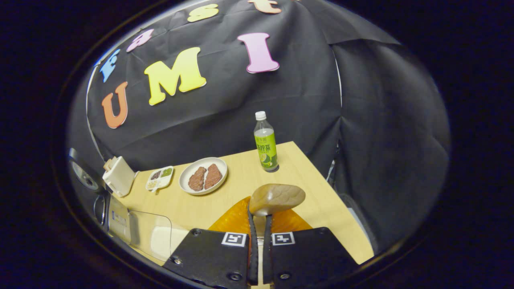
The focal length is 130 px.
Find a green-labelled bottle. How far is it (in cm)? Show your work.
Location: (266, 142)
Edges: (255, 143), (275, 139)
Size in the image = sqrt((275 - 255)**2 + (143 - 139)**2) = 20 px
Actual size ~ 5.8 cm
Distance = focal length * actual size / size in the image = 130 * 5.8 / 20 = 37.7 cm
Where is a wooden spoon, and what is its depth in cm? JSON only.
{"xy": [276, 198], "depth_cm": 8.1}
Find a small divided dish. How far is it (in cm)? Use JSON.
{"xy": [160, 178], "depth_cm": 46.9}
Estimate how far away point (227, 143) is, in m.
0.716
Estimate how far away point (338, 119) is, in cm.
66.6
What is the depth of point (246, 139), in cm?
72.0
